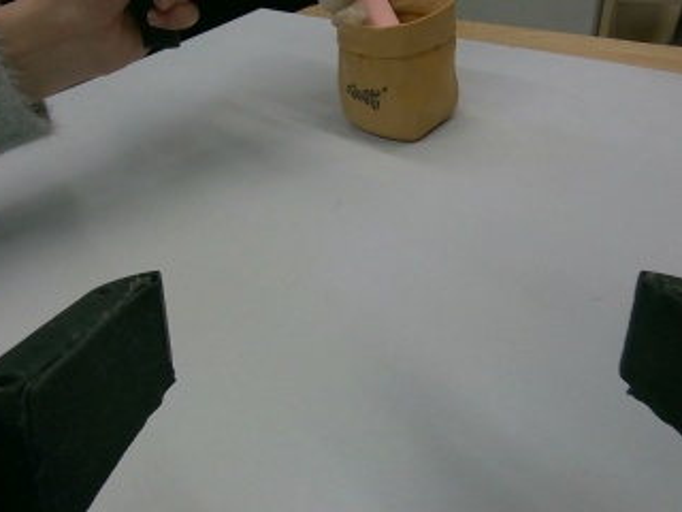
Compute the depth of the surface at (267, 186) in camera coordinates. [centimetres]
30.8
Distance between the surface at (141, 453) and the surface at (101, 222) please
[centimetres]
18.7
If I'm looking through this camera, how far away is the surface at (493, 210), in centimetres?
24.5
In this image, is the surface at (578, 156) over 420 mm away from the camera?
Nope
